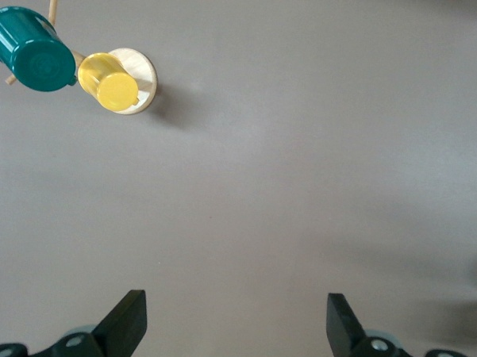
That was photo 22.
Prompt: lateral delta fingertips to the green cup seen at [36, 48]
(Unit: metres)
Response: left: 0.235

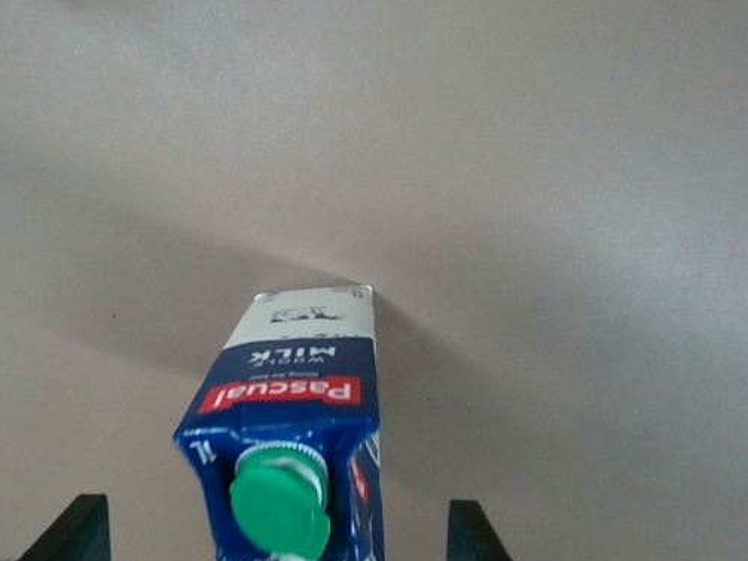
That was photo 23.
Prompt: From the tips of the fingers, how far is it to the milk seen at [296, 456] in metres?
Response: 0.025

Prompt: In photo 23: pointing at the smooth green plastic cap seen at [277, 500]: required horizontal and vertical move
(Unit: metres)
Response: left: 0.001, then up: 0.004

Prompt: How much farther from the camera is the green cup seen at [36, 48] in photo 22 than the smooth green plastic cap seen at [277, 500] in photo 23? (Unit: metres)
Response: 0.163

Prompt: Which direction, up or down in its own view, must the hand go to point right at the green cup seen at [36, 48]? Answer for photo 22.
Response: up

